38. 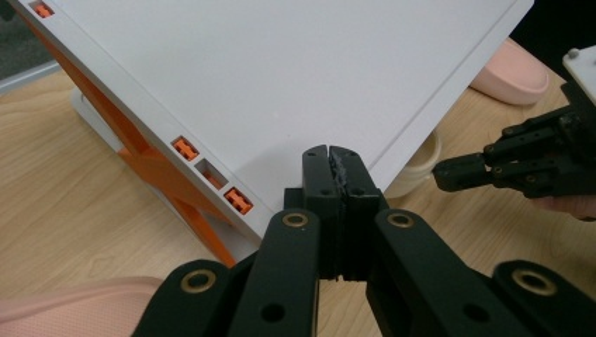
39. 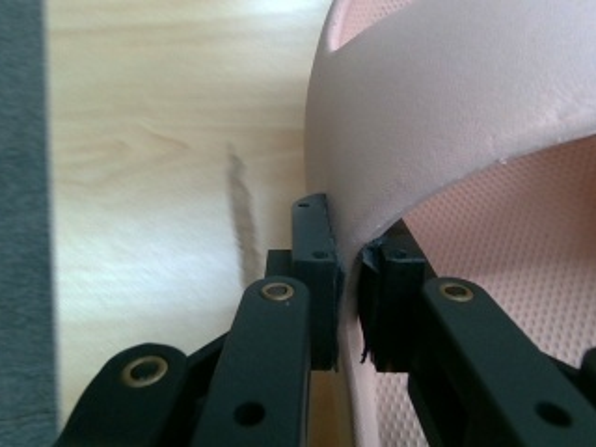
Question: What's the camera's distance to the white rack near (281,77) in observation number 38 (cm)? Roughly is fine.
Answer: About 14cm

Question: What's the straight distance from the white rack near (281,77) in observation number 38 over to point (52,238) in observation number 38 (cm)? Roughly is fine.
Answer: About 23cm

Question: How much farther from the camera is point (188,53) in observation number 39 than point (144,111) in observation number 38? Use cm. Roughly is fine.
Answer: 9cm

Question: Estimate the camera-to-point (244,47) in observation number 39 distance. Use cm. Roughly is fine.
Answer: About 20cm

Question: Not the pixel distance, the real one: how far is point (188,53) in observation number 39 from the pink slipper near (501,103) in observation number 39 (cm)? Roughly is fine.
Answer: About 16cm

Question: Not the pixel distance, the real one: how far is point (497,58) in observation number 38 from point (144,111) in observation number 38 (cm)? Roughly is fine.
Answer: About 45cm

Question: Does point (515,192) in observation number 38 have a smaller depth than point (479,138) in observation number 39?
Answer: No

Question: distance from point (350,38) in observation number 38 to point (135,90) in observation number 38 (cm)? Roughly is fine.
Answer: About 11cm

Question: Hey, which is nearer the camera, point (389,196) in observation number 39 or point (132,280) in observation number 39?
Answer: Point (389,196) in observation number 39

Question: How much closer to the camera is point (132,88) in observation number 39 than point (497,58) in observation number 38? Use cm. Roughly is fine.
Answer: 22cm

